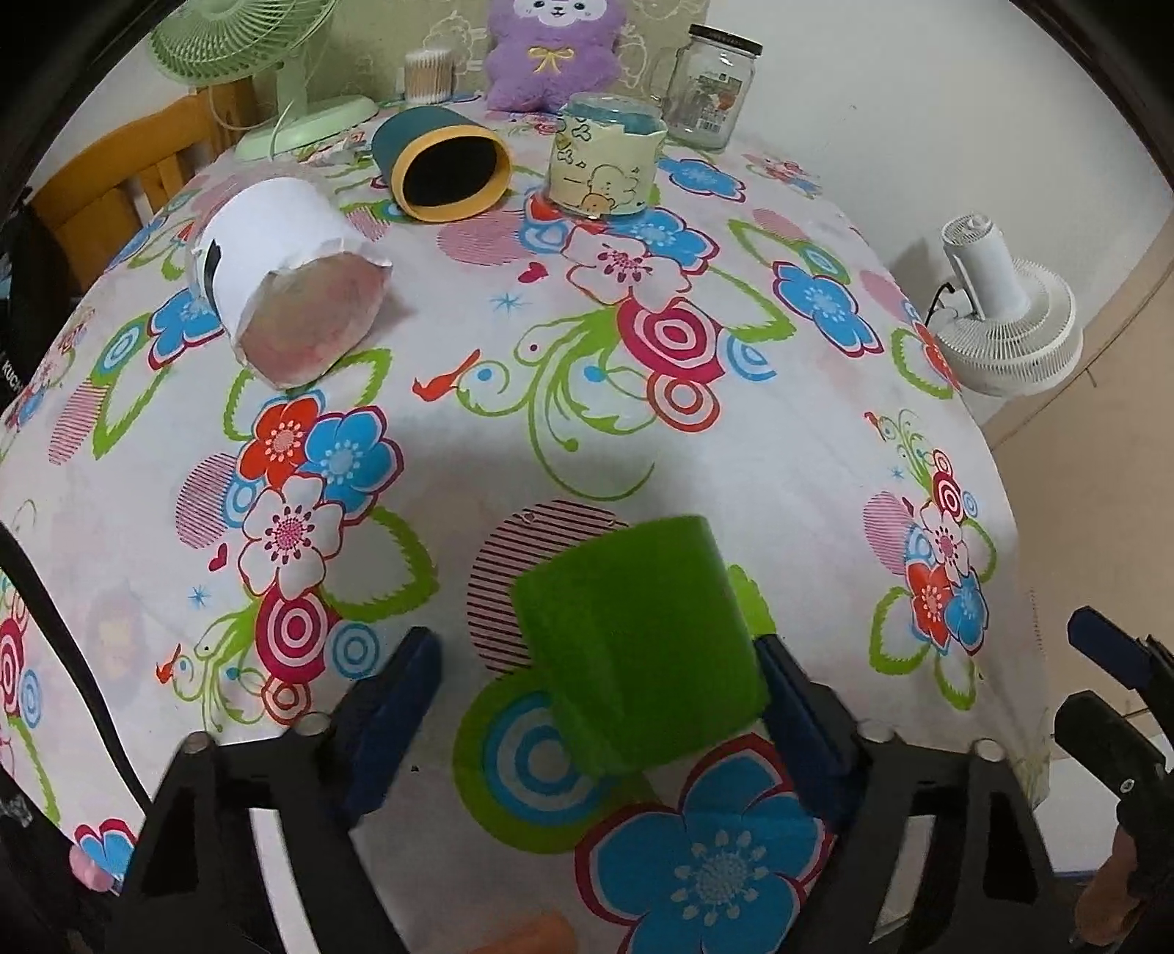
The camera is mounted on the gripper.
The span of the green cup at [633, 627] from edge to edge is 5 cm.
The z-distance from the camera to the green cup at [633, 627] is 9 cm.
